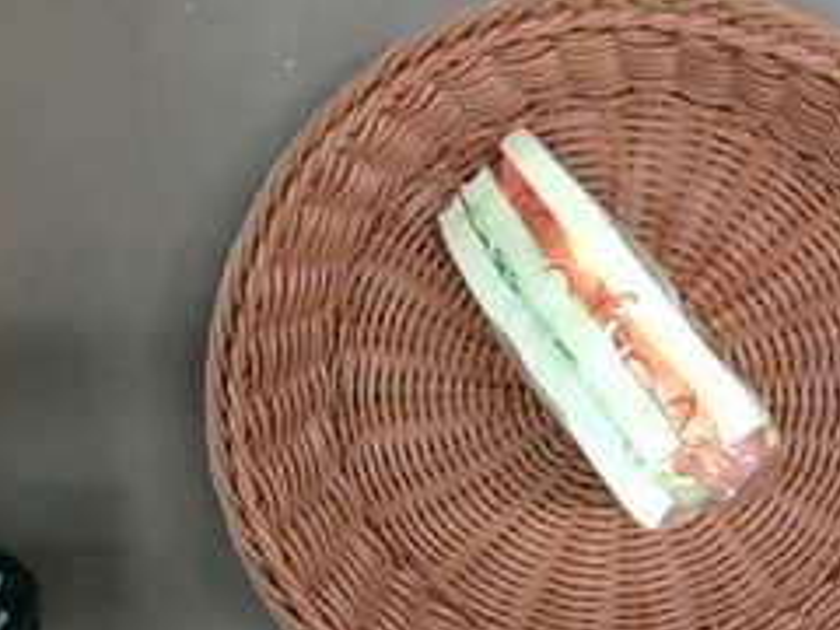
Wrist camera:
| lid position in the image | not in the image |
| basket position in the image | (320, 537) |
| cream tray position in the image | cream tray not found |
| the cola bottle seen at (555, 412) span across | not in frame |
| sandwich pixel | (607, 327) |
